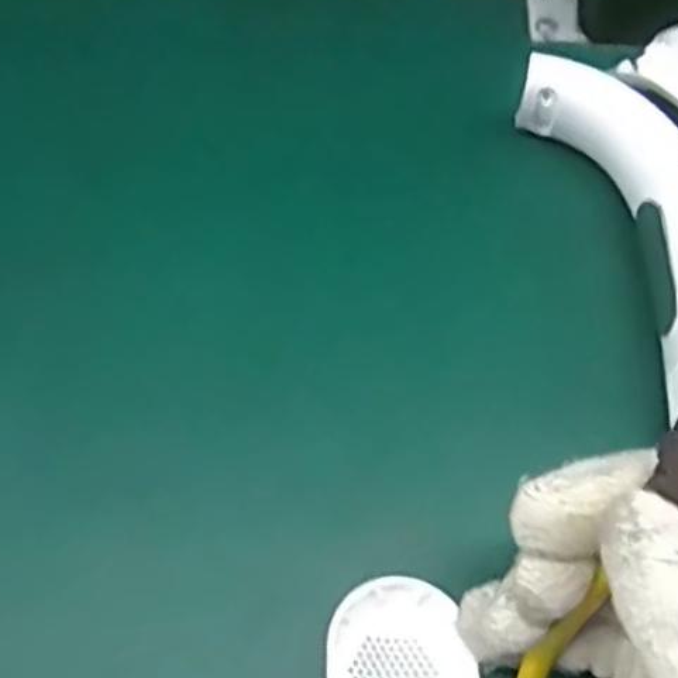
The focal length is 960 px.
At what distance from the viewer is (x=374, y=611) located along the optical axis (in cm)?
34.3

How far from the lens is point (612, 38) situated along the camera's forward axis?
452mm

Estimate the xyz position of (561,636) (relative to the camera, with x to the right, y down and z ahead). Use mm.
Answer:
(72, 96, 302)

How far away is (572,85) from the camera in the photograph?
40.9cm

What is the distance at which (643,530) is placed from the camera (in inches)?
9.53

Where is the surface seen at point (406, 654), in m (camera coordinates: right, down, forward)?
(0.025, 0.113, 0.340)

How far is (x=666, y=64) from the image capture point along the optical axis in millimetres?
429

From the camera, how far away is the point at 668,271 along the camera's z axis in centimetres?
37.6

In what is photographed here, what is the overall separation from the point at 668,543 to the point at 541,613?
0.056 meters

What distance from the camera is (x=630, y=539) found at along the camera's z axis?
24.3 cm

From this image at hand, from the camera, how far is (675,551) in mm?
243

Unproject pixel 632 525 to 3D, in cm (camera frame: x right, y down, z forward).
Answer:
(7.6, 4.8, 24.4)

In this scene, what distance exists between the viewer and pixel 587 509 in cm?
26.9
